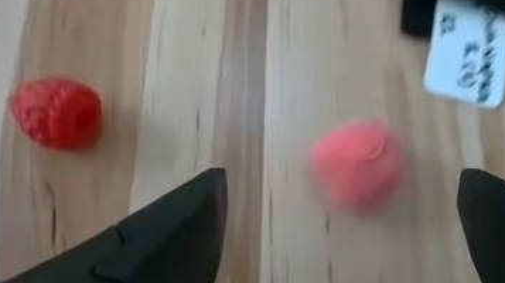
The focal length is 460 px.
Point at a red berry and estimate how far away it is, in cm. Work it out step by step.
Location: (55, 112)
Edge pixels: (55, 77), (55, 149)
Size in the image = 149 − 77 = 72 px
Physical size ≈ 2.3 cm
Depth = focal length × physical size / size in the image = 460 × 2.3 / 72 = 14.7 cm
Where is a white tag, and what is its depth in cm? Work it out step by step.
Location: (471, 50)
Edge pixels: (463, 100), (477, 5)
Size in the image = √((477 − 463)² + (100 − 5)²) = 96 px
Physical size ≈ 4.3 cm
Depth = focal length × physical size / size in the image = 460 × 4.3 / 96 = 20.6 cm
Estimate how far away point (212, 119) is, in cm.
17.0
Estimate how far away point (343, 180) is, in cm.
15.0
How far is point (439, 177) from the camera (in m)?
0.182
